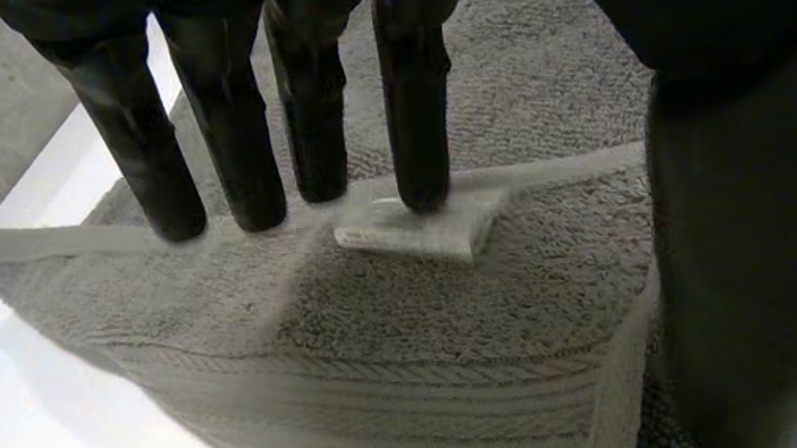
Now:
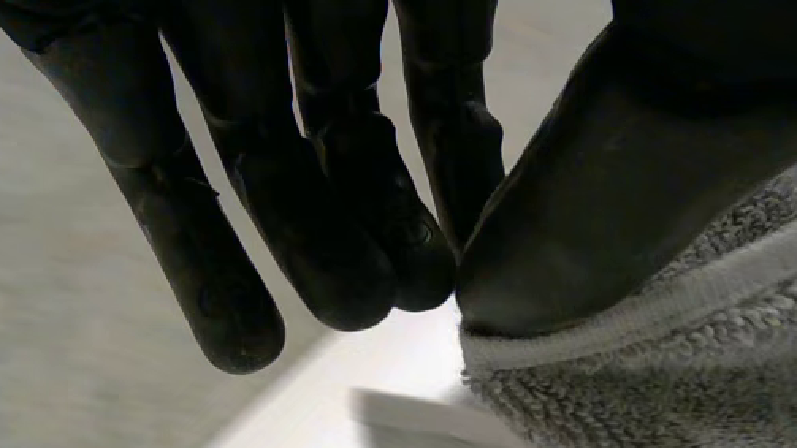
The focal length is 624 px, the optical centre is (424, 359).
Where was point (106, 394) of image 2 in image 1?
out of view
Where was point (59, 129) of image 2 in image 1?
out of view
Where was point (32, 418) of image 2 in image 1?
out of view
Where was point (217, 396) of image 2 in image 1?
out of view
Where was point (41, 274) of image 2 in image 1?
out of view
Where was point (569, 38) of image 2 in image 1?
out of view
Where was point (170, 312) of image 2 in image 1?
out of view
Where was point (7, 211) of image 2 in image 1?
out of view
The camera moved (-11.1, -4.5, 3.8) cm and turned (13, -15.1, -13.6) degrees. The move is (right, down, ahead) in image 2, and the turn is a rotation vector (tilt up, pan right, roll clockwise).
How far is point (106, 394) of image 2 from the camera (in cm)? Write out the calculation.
In image 1: out of view, so can't triangulate
Depth by eye ~ 55.0 cm
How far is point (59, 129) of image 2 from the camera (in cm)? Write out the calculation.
In image 1: out of view, so can't triangulate
Depth by eye ~ 51.6 cm
